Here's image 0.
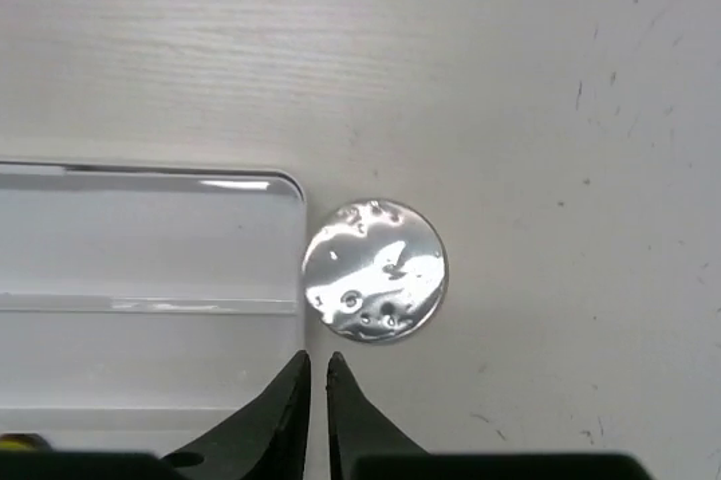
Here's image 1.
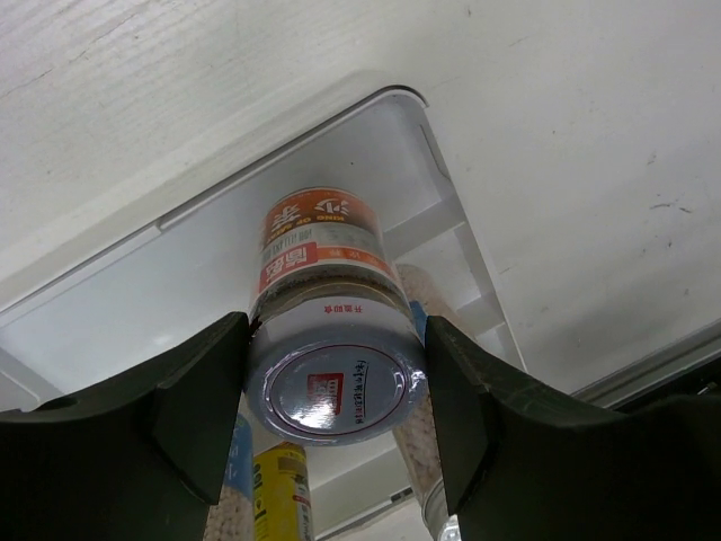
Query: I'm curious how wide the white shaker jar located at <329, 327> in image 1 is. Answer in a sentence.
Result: The span of the white shaker jar located at <329, 327> in image 1 from edge to edge is 54 millimeters.
